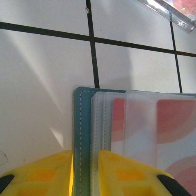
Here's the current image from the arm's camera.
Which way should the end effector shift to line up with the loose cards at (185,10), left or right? Right.
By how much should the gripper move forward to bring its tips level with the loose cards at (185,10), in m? Around 0.110m.
